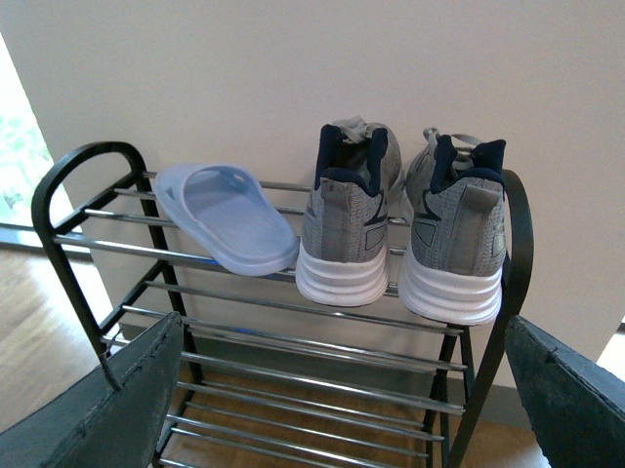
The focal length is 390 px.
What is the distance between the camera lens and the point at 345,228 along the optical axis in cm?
30.1

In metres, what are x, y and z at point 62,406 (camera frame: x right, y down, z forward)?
(-0.043, 0.029, 0.066)

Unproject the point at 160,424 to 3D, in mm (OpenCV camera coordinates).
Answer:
(-35, 42, 88)

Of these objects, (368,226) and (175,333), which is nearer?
(175,333)

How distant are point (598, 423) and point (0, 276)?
1.620 metres

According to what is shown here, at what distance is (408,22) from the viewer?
0.435 meters

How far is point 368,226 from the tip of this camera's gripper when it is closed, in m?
0.208

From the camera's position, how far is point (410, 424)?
29.70 inches

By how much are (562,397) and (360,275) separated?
0.239 meters

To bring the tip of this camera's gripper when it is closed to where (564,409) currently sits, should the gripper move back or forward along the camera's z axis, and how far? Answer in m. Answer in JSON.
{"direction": "back", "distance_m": 0.022}

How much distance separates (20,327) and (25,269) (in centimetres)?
30.1

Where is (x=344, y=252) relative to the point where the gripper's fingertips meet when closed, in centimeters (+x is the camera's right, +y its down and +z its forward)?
(1.7, -1.2, 20.9)

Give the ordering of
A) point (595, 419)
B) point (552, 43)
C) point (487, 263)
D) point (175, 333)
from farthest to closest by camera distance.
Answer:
point (552, 43)
point (487, 263)
point (175, 333)
point (595, 419)

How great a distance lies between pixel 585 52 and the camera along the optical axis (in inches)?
16.31

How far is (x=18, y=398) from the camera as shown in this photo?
0.879 metres

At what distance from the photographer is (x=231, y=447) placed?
77.5 cm

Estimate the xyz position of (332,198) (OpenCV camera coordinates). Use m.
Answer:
(0.015, -0.030, 0.292)

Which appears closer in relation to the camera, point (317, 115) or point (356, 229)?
point (356, 229)

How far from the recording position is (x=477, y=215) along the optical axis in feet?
0.860

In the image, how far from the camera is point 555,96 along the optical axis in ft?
1.446

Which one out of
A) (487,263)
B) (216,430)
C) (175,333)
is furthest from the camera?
(216,430)

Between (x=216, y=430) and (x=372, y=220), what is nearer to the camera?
(x=372, y=220)

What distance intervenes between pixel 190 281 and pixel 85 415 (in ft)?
2.303

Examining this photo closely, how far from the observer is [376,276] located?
32.6 centimetres

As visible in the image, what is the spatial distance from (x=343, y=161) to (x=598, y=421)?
0.265 metres

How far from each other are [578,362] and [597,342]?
658 millimetres

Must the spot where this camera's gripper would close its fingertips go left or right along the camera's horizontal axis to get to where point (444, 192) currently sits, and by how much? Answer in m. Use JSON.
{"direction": "right", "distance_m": 0.085}
